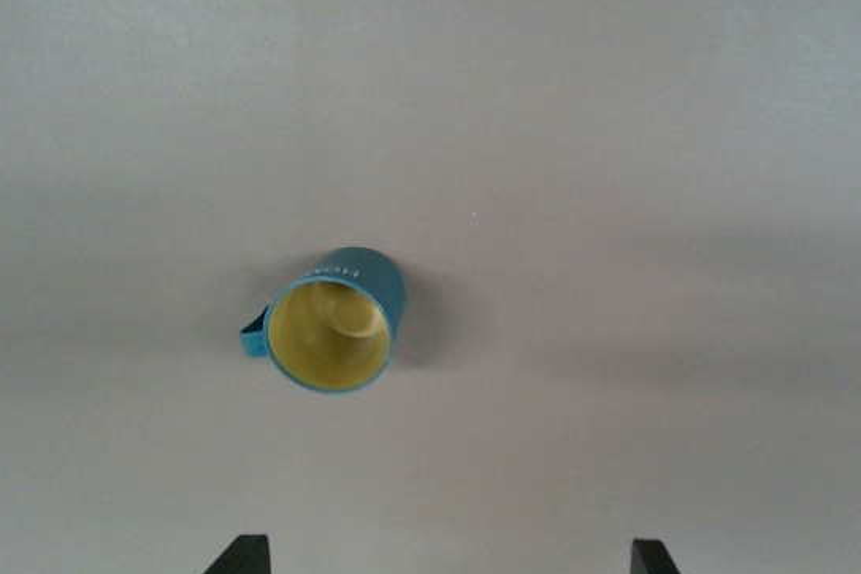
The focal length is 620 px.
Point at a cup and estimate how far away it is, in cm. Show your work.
Position in the image: (325, 330)
Edges: (287, 375), (396, 266)
Apparent size = √((396 − 287)² + (375 − 266)²) = 154 px
Real size ≈ 11.4 cm
Depth = focal length × real size ÷ apparent size = 620 × 11.4 ÷ 154 = 45.9 cm
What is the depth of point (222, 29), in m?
0.417
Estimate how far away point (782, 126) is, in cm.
44.1
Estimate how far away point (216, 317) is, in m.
0.491
